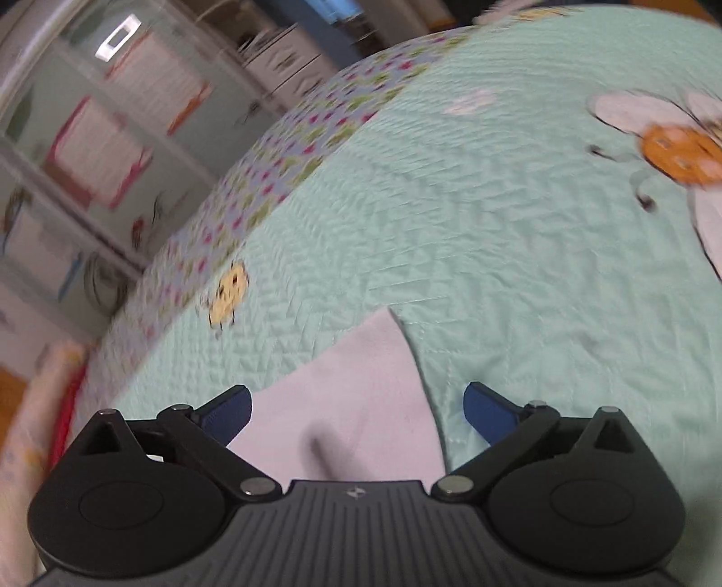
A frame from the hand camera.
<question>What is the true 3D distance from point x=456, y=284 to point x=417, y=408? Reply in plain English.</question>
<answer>My estimate is 6.7 centimetres.</answer>
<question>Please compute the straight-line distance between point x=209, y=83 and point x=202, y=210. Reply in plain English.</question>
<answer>It comes to 121.7 centimetres.</answer>
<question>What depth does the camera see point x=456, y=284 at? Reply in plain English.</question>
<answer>16.9 centimetres from the camera.</answer>
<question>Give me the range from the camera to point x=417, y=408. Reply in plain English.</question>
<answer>It's roughly 14.4 centimetres from the lens.</answer>
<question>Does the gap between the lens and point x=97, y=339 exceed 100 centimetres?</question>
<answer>yes</answer>
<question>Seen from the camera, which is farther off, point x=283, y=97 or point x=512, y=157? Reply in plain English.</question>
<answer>Probably point x=283, y=97.</answer>
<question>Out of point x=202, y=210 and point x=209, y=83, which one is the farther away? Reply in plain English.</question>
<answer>point x=209, y=83</answer>
